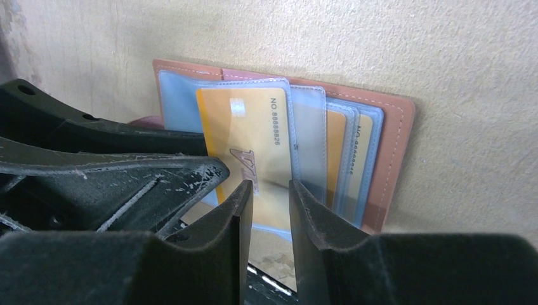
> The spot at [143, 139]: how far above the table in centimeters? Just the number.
3.8
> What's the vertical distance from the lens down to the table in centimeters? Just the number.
12.4
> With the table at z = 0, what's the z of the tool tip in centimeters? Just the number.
1.7
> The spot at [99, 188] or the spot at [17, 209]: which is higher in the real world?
spot at [17, 209]
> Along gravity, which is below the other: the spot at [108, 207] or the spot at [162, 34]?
spot at [162, 34]
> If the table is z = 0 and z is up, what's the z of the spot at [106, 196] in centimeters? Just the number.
7.3
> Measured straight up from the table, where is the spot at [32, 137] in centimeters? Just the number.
7.6
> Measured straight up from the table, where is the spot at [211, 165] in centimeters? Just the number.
3.5
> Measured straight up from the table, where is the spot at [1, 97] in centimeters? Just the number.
8.0
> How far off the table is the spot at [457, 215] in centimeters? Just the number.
0.0
